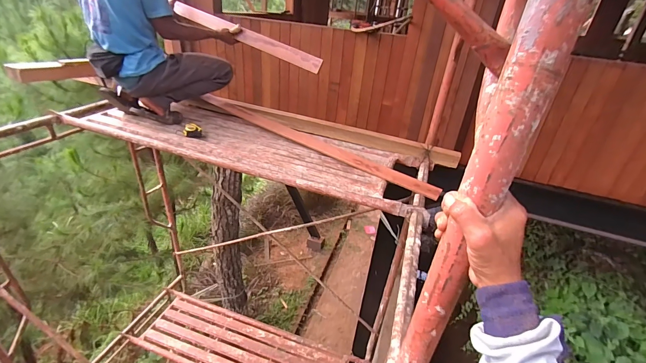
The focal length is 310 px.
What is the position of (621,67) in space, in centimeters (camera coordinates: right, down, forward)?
(133.1, -51.0, 138.8)

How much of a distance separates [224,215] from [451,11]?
2756 millimetres

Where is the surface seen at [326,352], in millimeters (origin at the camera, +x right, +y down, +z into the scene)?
(24, 1288, 2344)

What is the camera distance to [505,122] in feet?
0.898

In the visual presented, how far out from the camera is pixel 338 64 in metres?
1.845

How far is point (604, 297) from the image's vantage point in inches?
84.14

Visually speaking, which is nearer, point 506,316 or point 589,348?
point 506,316

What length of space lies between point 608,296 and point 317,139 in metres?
2.278

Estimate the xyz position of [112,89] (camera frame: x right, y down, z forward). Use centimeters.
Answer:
(-105.4, -45.9, 155.8)

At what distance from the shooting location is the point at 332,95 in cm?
194.9

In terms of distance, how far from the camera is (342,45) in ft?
5.843

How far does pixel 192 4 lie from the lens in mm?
2024

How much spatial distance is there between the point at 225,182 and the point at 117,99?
118.0cm

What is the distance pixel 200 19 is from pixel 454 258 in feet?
6.493

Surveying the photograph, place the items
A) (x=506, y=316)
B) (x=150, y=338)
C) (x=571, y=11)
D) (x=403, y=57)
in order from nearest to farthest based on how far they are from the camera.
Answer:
(x=571, y=11), (x=506, y=316), (x=403, y=57), (x=150, y=338)

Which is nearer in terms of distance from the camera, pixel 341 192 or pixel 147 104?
pixel 341 192

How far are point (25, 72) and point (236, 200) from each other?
1.558 meters

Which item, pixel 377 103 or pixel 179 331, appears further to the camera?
pixel 179 331

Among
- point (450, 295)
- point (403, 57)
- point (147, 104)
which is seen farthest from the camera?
point (403, 57)

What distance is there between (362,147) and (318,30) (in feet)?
2.512

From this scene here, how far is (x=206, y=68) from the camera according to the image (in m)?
1.589

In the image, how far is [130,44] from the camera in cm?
137.9

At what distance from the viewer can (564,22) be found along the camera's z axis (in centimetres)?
23.1
